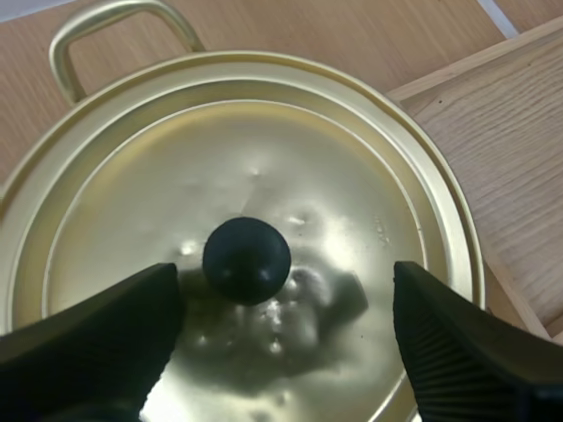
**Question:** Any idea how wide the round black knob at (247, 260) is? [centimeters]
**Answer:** 2.5 cm

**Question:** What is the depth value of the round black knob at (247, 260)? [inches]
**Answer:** 4.2 in

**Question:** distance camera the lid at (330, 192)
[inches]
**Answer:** 5.8 in

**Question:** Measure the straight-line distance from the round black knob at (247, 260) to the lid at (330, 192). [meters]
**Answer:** 0.049 m

